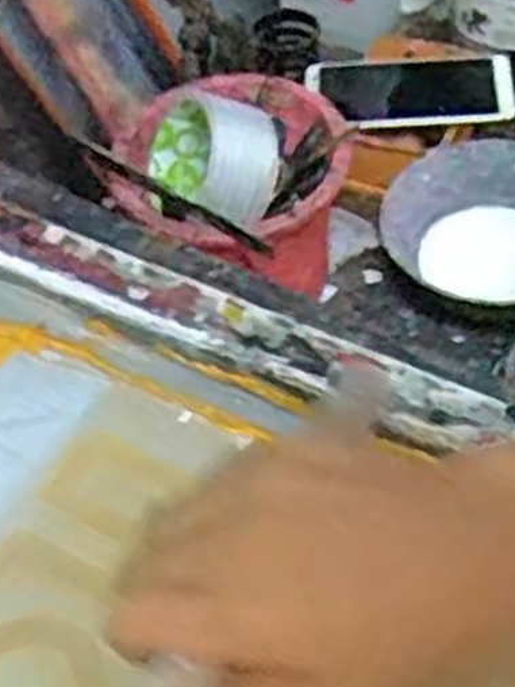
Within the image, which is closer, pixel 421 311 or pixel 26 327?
pixel 26 327

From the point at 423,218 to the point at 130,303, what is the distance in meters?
0.320

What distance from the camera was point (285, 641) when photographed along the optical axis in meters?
0.311

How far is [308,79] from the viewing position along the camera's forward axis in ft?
2.798

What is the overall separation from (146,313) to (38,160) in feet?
0.858

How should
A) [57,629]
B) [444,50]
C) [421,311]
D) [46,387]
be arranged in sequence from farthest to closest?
1. [444,50]
2. [421,311]
3. [46,387]
4. [57,629]

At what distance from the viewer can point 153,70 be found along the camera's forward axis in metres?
0.829

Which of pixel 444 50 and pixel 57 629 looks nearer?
pixel 57 629

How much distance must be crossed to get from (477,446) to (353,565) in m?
0.160

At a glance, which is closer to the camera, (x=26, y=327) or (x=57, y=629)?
(x=57, y=629)

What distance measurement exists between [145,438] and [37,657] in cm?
11.7

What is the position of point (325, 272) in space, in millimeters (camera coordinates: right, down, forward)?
(51, -52, 789)

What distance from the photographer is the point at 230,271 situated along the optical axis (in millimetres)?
590

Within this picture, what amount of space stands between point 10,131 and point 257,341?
0.311 m

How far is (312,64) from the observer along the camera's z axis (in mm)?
854

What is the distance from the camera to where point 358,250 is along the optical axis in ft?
2.603

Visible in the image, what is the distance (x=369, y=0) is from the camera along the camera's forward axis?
0.907 m

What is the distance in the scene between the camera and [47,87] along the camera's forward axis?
774 mm

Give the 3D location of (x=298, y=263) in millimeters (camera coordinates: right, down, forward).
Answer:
(31, -59, 788)

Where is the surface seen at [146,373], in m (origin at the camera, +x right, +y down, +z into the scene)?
(-0.055, 0.016, 0.537)

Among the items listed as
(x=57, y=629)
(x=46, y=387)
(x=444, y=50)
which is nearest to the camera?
(x=57, y=629)

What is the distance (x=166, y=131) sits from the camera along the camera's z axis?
717mm

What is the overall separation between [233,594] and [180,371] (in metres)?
0.232
